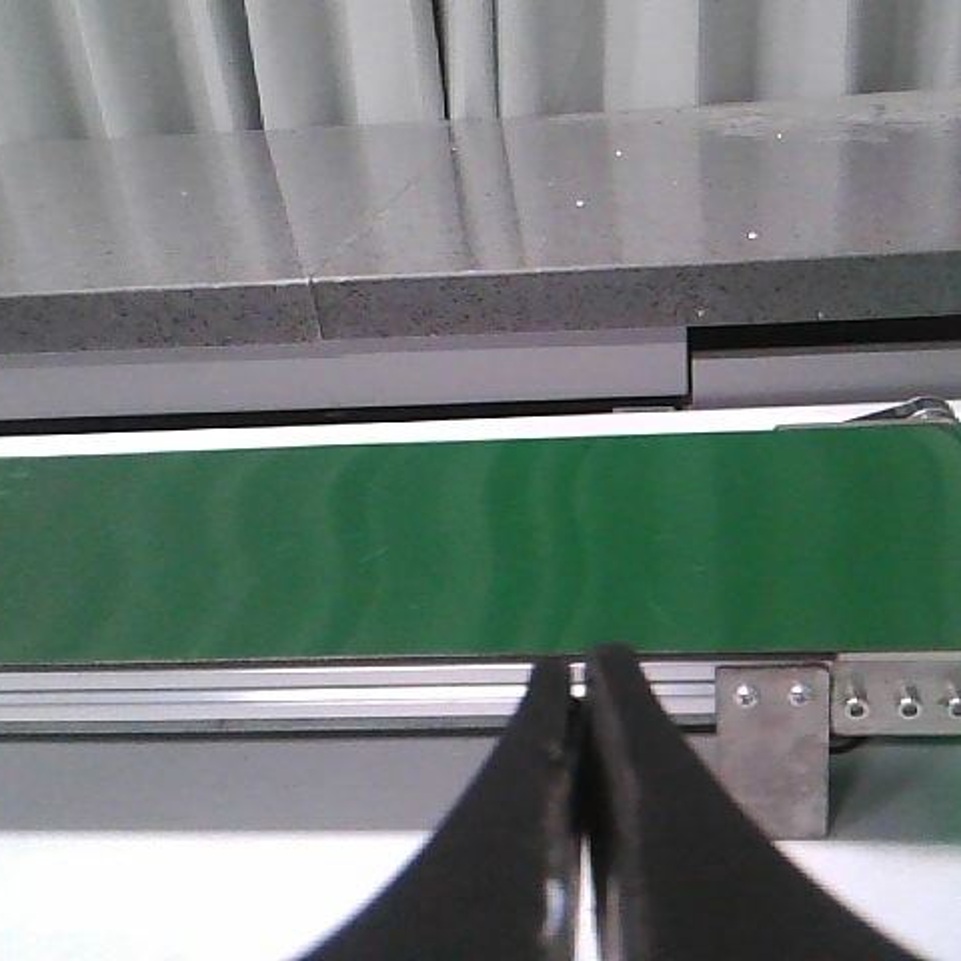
1. How far would my fingertips travel in a straight line to get to the bare metal bracket at (769, 709), in inches?
Around 7.6 in, I'd say.
